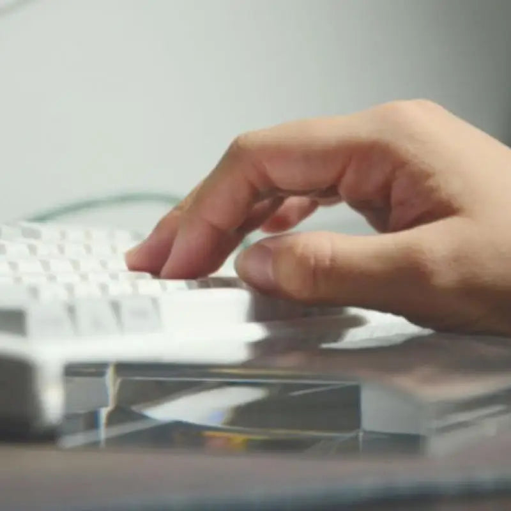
[request] Based on this photo, what's the distance between the keycap at 94,317 and pixel 462,423?
A: 0.23 meters B: 0.12 meters
[reply] B
[request] At what distance from the camera does the keycap at 94,317 appear?
A: 0.43 meters B: 0.23 meters
[reply] A
[request] Distance of pixel 281,296 from the lens?
A: 0.28 meters B: 1.69 meters C: 0.93 meters D: 0.51 meters
[reply] D
[request] Quick one: pixel 462,423 nearer the lens than pixel 441,307?
A: Yes B: No
[reply] A
[request] Depth estimate for pixel 356,283, please.
A: 0.49 meters B: 0.32 meters
[reply] A
